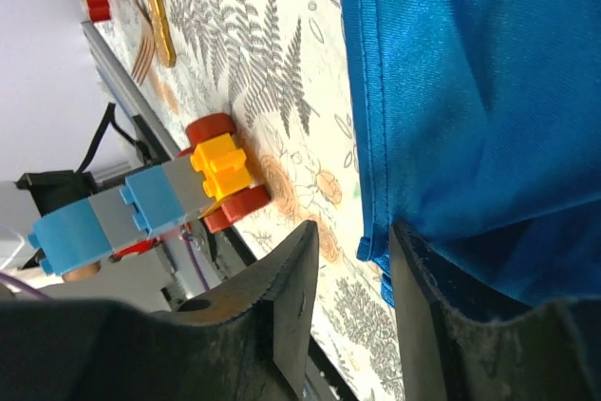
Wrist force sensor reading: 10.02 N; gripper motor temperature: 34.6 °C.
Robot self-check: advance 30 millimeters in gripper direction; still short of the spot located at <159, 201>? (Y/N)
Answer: Y.
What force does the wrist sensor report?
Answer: 10.02 N
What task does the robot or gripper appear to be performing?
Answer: The gripper appears to be grasping the edge of a piece of cloth, possibly to fold or move it.
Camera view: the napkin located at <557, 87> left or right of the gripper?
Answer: Right.
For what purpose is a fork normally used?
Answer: Eating food
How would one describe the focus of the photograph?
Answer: The image is somewhat soft, with the gripper fingers in the foreground appearing blurred.
